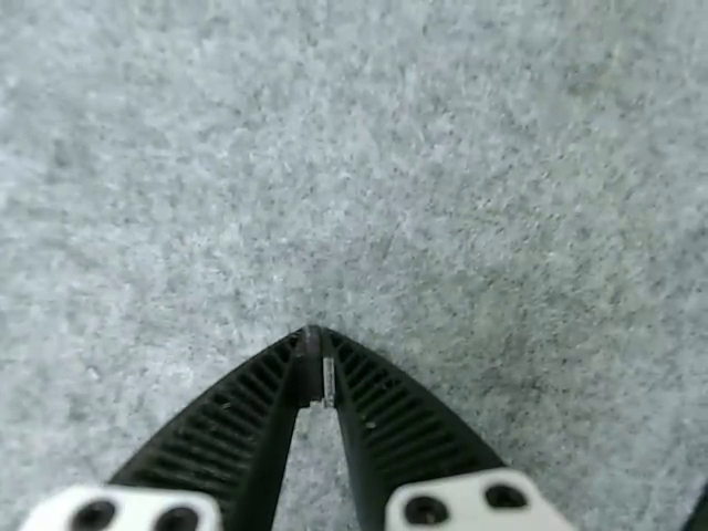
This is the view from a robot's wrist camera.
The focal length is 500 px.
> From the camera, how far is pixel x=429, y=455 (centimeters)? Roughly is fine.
9 cm
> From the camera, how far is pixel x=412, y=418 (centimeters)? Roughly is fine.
9 cm
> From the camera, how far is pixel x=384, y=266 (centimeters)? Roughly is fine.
12 cm
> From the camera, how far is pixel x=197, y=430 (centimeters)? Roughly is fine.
9 cm
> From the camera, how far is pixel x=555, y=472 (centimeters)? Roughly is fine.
14 cm
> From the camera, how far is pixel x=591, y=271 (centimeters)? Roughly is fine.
12 cm
